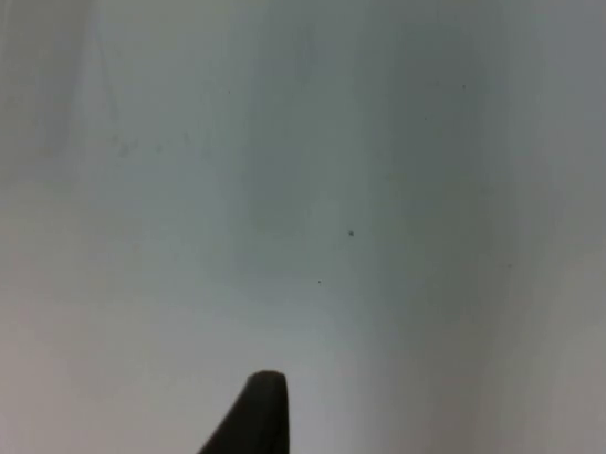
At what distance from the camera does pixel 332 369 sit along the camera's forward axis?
310 mm

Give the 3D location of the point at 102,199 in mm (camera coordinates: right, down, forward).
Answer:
(-93, -13, 316)

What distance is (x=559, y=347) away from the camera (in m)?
0.306

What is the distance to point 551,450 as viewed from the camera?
30.5 centimetres

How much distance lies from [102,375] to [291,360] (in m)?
0.087

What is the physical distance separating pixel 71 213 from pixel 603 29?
0.850ft

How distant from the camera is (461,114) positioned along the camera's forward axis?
311mm

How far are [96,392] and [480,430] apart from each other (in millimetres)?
177

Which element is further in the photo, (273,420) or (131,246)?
(131,246)

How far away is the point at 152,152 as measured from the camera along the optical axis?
1.037ft

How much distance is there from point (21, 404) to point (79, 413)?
0.027m

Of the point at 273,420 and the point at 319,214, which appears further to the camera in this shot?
the point at 319,214

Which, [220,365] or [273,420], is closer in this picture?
[273,420]

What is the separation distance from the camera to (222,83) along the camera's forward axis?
31.6 centimetres

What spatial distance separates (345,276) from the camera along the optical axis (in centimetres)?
31.1

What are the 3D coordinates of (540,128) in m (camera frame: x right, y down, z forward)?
(0.109, -0.045, 0.310)

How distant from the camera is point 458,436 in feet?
1.006

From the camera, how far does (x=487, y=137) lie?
0.310 metres

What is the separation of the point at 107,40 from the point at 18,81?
0.150ft

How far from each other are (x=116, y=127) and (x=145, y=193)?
0.034 metres

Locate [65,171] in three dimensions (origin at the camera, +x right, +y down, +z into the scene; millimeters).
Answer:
(-110, -26, 317)
